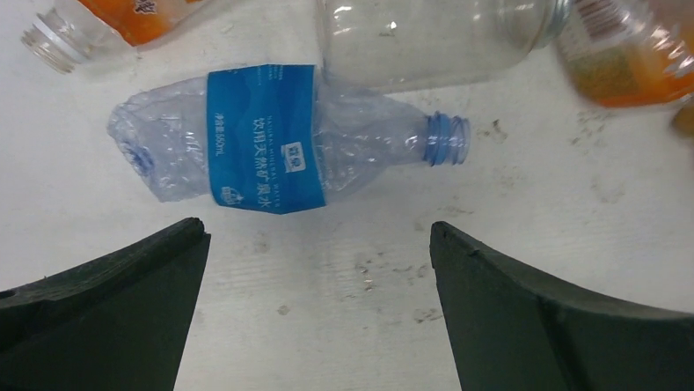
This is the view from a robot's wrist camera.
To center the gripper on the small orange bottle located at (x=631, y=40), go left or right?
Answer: right
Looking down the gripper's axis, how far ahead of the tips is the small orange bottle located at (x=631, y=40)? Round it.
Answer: 10 cm
